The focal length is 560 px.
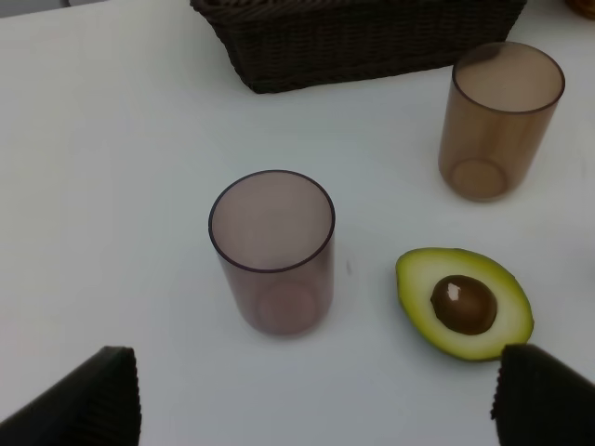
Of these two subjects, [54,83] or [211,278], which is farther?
[54,83]

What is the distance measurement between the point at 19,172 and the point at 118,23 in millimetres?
205

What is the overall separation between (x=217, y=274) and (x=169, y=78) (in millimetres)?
225

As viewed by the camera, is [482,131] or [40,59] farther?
[40,59]

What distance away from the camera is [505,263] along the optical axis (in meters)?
0.407

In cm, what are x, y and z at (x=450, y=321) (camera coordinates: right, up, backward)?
(9.3, -6.1, -34.4)

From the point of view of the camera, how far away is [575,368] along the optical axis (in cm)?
35.8

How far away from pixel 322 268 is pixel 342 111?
0.223 meters

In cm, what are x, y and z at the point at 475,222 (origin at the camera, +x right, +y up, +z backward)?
(13.5, -0.2, -42.9)

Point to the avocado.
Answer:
[465,301]

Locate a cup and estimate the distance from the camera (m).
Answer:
[271,252], 0.397 m

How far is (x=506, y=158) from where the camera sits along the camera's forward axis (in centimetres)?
38.7

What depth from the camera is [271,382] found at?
1.204 ft

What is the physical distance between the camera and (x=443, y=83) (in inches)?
20.38

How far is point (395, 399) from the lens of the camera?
356 millimetres

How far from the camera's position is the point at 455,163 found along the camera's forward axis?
0.415m

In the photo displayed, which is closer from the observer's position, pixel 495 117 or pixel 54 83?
pixel 495 117

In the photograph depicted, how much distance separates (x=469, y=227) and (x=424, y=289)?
0.290 ft

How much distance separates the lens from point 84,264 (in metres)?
0.427
